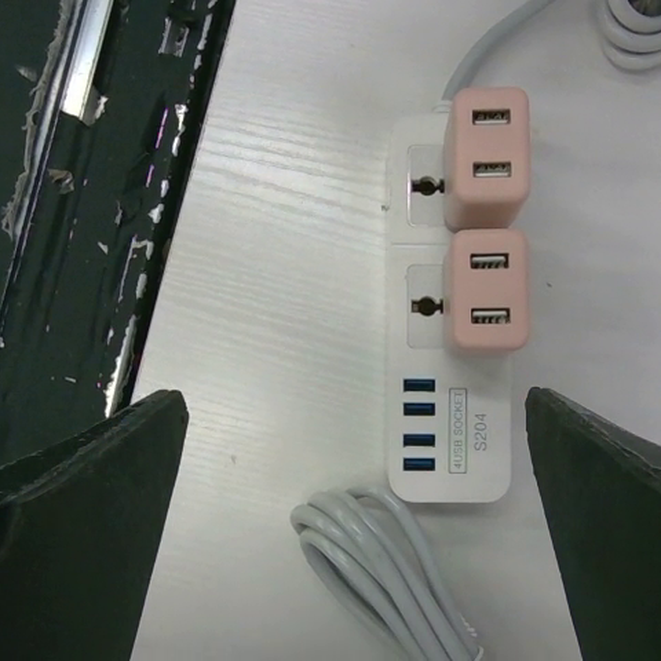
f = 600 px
* **lateral correction for the white power strip at 448,389:** Right.
* **fingers to the white power strip at 448,389 forward along the gripper's axis:** 5.1 centimetres.
